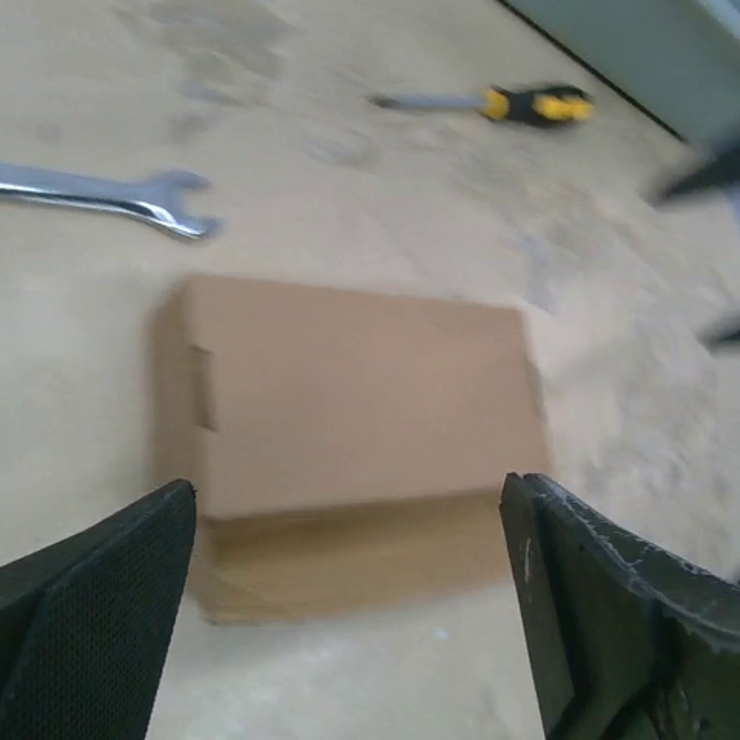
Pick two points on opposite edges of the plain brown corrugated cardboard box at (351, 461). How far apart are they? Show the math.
Real size ≈ 13.6 cm
Edges: (347, 290), (355, 609)
Size in pixels = sqrt((355 - 347)^2 + (609 - 290)^2) = 319 px
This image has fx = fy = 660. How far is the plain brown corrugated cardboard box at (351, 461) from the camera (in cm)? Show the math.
Distance from the camera = focal length * real size / size in pixels = 660 * 13.6 / 319 = 28.1 cm
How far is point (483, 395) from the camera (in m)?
0.317
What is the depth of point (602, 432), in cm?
45.0
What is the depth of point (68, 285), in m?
0.267
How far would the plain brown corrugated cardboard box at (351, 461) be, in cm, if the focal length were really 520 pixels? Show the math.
Distance from the camera = focal length * real size / size in pixels = 520 * 13.6 / 319 = 22.2 cm
